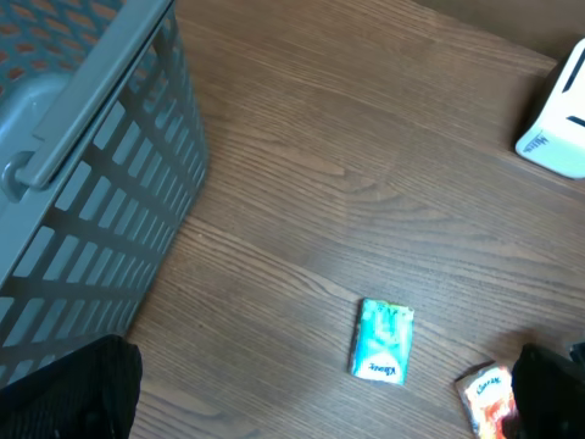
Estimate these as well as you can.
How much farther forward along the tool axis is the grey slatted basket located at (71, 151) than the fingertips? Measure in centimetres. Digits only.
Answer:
8.8
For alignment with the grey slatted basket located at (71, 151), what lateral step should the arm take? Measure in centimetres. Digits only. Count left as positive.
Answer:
10.4
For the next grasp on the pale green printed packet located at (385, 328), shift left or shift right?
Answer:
right
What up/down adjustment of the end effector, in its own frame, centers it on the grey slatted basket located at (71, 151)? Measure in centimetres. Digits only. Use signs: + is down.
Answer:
-2.6
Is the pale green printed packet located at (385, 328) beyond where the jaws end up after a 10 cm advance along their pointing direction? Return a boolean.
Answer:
True
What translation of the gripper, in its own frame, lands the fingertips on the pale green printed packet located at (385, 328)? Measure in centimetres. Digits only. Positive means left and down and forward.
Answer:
-6.1, 19.3, 23.1
